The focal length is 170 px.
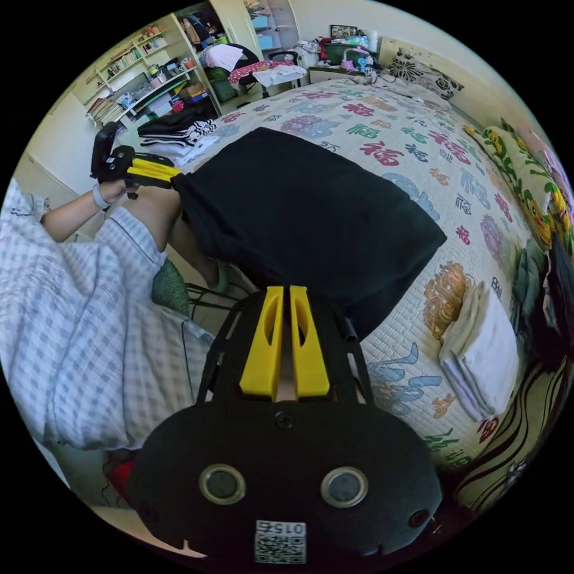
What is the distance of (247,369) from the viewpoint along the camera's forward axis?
0.065 metres

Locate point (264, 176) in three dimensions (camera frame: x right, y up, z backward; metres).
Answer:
(-0.048, 0.236, -0.296)

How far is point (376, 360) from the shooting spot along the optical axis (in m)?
0.216

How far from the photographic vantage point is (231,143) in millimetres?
352

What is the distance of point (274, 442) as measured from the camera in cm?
3.8

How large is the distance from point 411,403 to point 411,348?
0.097 m

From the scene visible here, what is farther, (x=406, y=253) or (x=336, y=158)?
(x=336, y=158)

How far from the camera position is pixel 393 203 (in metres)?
0.246

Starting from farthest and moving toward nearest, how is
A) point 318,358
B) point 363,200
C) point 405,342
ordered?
1. point 363,200
2. point 405,342
3. point 318,358

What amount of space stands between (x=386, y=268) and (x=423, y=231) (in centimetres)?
11.8

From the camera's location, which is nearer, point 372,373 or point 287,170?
point 372,373

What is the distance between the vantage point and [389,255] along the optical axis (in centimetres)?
22.6

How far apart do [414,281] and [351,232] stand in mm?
129

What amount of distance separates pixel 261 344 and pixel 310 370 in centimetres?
2.5

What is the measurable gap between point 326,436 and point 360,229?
26.6 centimetres

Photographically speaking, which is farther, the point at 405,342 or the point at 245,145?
the point at 245,145

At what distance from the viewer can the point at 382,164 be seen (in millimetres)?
280

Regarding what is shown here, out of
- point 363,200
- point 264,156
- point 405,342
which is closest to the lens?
point 405,342

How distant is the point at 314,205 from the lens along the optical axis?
0.263 metres

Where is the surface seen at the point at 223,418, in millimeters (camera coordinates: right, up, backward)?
(-21, -42, -44)

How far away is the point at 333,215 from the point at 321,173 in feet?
0.367

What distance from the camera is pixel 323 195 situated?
0.875 feet

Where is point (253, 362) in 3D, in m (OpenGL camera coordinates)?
(-0.015, -0.030, -0.068)
